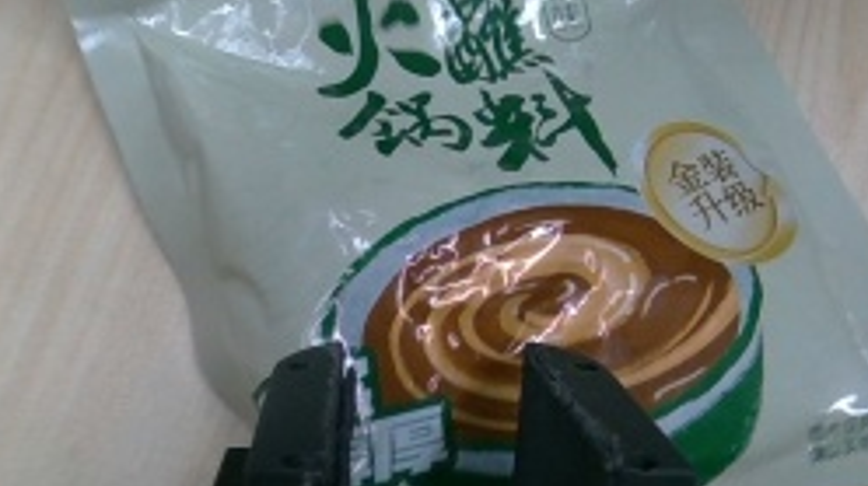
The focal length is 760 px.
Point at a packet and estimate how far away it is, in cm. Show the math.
Location: (474, 155)
Opposite edges: (194, 325), (809, 135)
Span in pixels = √((809 - 194)² + (325 - 135)²) = 644 px
Actual span ≈ 11.7 cm
Depth = focal length · actual span / span in pixels = 760 · 11.7 / 644 = 13.8 cm
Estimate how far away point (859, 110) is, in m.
0.148
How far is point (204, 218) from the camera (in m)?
0.126
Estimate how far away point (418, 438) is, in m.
0.103
